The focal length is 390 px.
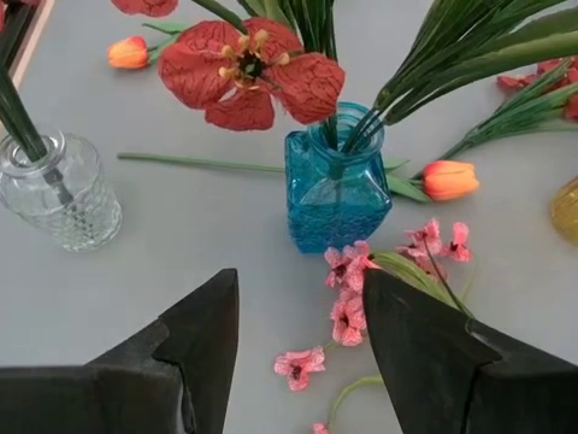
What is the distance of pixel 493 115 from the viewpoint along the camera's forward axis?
15.94 inches

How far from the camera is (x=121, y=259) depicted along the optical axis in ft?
1.052

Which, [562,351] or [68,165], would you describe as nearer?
[68,165]

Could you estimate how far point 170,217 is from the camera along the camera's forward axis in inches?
13.52

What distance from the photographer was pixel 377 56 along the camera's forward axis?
46.5 centimetres

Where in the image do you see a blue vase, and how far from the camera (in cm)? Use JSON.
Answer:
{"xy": [335, 181], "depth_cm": 24.8}

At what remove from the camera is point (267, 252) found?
0.332 meters

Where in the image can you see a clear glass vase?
[57, 192]

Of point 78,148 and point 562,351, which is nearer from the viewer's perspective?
point 78,148

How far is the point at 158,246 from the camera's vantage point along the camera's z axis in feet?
1.078

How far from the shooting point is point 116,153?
375 millimetres

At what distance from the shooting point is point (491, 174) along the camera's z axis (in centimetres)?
38.7

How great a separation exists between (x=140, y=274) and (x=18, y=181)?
11.3 centimetres

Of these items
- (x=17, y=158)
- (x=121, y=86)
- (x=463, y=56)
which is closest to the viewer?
(x=463, y=56)

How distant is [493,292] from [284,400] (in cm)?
19.0

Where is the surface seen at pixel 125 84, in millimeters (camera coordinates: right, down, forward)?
(-182, -146, 422)

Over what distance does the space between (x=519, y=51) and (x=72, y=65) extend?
461mm

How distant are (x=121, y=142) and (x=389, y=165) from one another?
0.265 m

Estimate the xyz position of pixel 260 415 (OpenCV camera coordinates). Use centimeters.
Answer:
(-2.0, 13.9, 27.0)
